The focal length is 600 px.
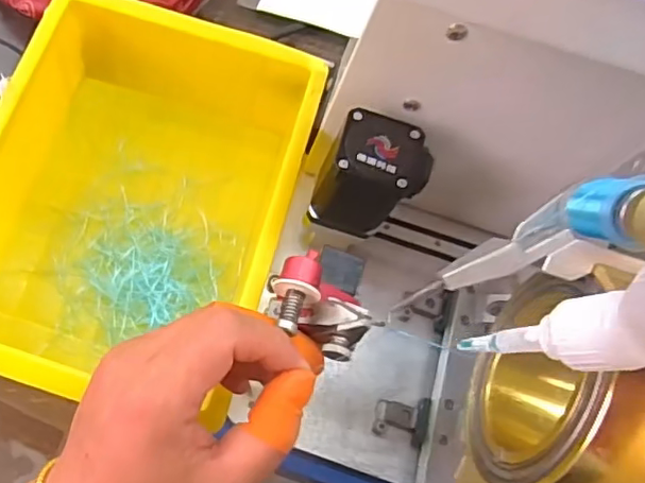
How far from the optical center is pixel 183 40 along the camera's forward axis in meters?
0.388

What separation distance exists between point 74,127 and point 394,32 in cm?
21.7

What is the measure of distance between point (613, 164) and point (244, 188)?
204 millimetres

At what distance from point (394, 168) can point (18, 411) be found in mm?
252

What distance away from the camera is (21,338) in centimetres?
34.8

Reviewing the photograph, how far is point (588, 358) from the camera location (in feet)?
0.612

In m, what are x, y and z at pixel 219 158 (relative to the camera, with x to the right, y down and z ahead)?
(-0.074, -0.056, 0.413)

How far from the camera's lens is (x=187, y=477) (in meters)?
0.213

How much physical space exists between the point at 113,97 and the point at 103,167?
0.188 feet

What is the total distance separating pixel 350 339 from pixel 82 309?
18.3cm

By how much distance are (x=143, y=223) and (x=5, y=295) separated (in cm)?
10.0

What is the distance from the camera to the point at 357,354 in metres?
0.373

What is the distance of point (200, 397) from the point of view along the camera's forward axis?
212mm

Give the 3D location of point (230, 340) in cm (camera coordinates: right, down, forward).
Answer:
(-3.5, 3.6, 21.4)

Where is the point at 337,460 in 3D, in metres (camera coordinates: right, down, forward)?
(0.006, 0.126, 0.343)

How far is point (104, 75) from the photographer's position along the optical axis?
40.9cm

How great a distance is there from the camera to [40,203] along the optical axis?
0.361m

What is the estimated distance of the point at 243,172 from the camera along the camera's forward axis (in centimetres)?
41.1
